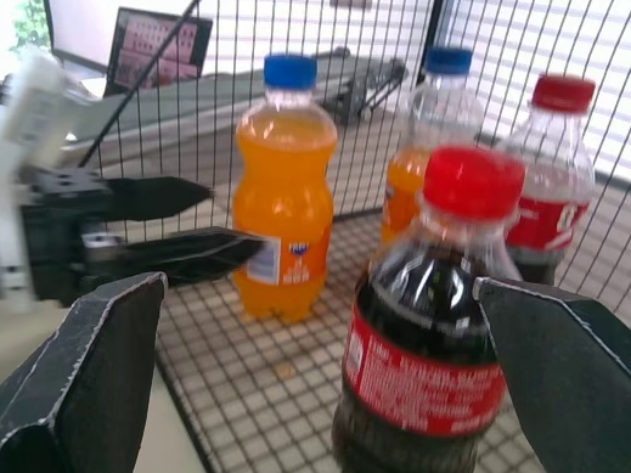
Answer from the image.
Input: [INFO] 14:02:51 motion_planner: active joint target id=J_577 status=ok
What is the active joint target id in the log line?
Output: J_577
Input: Find out if the red-capped cola bottle at pixel x=424, y=347 is farther than 70 millimetres from the camera
Output: yep
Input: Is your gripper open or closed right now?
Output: It is open
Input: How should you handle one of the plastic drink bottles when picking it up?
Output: Grip gently and keep upright
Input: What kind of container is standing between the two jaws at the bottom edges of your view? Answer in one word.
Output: Bottle
